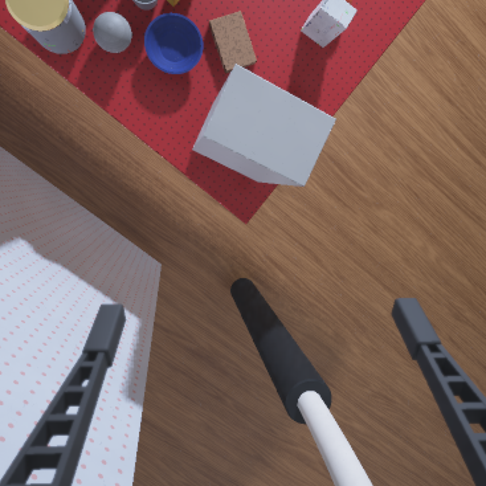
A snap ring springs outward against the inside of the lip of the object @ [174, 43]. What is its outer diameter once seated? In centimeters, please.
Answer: approximately 8.1 cm
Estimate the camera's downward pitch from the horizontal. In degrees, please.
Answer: approximately 76 deg
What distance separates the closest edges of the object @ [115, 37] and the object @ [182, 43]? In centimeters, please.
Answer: approximately 1.8 cm
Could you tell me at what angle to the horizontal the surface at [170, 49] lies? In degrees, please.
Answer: approximately 1 deg
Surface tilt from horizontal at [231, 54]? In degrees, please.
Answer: approximately 0 deg
